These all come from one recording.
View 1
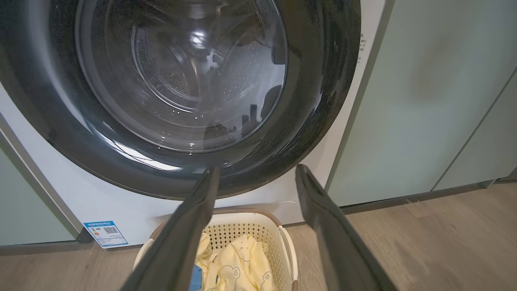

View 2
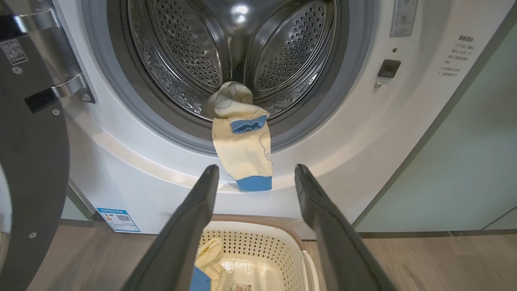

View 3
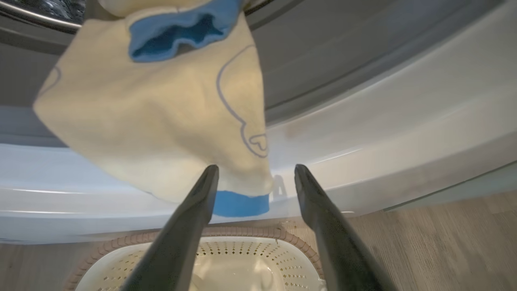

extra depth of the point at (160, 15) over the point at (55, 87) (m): 0.026
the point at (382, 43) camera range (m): 0.062
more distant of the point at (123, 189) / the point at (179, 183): point at (123, 189)
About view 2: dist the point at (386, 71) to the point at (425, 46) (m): 0.045
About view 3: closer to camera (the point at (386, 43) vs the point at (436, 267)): point at (386, 43)
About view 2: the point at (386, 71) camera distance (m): 0.240
